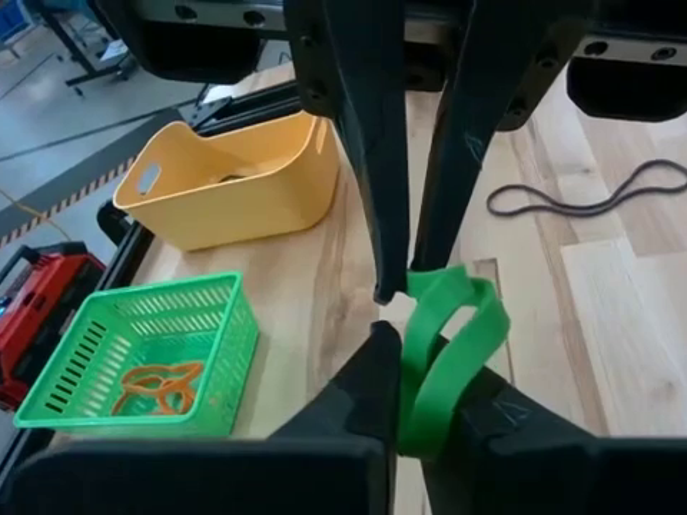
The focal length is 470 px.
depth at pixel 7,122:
427 centimetres.
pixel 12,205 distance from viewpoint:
302 centimetres.
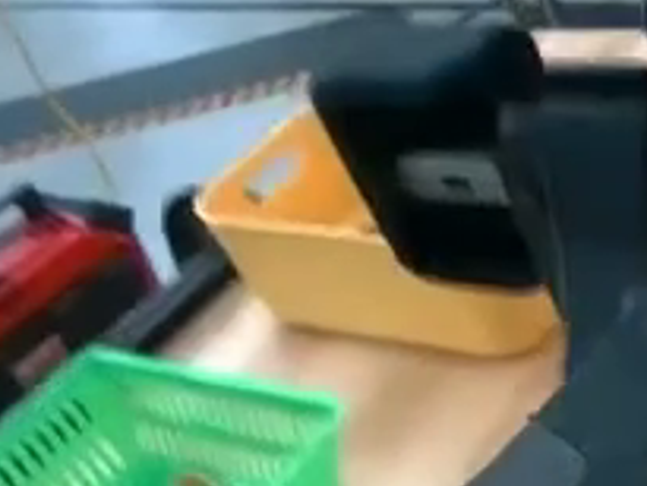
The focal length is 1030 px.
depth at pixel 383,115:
19 centimetres.
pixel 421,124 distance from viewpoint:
19 centimetres.
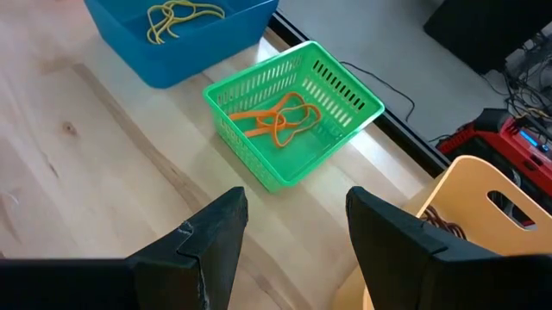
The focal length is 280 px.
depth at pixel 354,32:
196 centimetres.
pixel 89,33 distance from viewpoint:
31 centimetres.
